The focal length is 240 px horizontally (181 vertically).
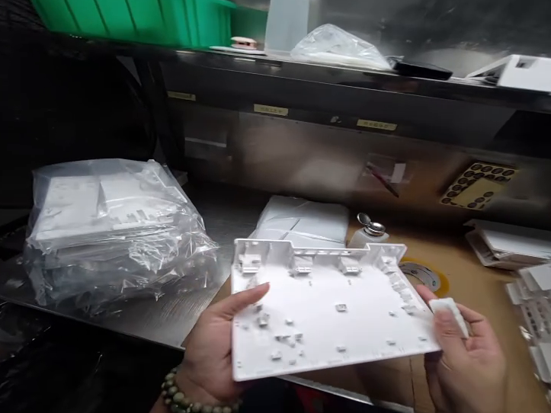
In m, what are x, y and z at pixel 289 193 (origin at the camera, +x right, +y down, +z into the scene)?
(0.045, -0.049, 0.733)

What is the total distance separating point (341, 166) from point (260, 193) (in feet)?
0.875

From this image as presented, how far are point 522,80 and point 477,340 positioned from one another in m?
0.393

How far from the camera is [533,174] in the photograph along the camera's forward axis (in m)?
0.491

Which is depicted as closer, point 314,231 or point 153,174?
point 153,174

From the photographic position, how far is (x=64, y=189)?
1.218ft

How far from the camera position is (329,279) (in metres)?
0.271

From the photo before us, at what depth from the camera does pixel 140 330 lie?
358 millimetres

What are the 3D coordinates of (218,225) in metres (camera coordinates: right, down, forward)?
(-0.142, 0.065, 0.610)

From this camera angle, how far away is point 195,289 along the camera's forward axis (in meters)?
0.405

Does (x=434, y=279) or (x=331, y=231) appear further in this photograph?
(x=331, y=231)

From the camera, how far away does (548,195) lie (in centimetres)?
51.0

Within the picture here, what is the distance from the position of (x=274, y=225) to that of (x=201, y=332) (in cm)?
39.4

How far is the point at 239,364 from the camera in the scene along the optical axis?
171 mm

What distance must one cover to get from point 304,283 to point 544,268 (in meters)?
0.466

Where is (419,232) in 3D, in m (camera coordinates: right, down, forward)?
(0.406, 0.096, 0.637)

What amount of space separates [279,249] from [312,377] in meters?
0.252

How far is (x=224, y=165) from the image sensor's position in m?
0.794

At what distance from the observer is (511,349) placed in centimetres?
32.8

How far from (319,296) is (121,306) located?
326mm

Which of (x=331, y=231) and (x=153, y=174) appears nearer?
(x=153, y=174)
